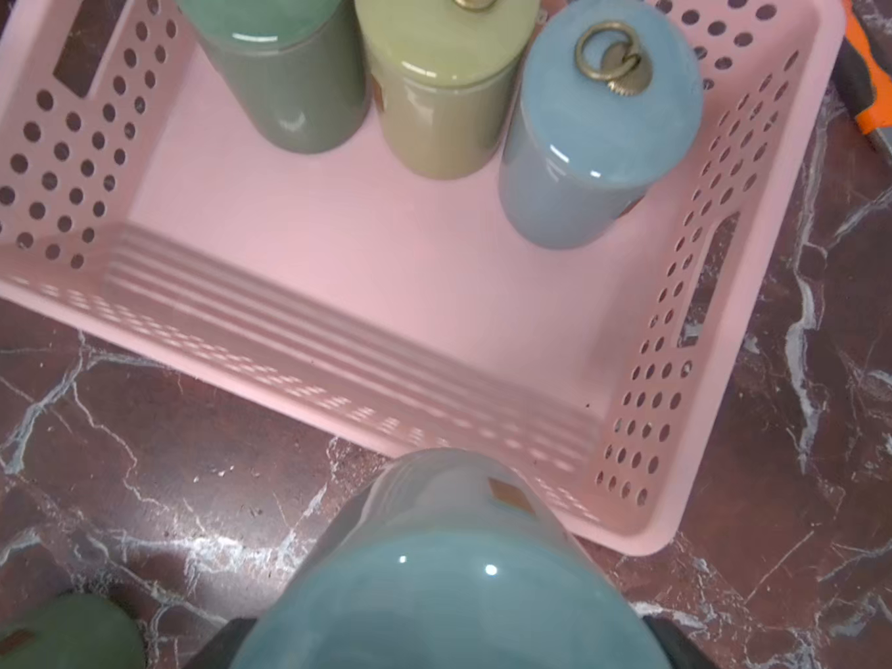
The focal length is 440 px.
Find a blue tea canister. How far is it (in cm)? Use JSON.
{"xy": [607, 116], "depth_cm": 18.4}
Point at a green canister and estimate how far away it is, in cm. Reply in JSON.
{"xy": [445, 47], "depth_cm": 18.5}
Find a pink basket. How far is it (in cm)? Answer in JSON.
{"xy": [344, 288], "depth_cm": 27.2}
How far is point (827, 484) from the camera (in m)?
0.279
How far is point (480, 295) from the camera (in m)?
0.274
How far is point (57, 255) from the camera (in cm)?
23.5
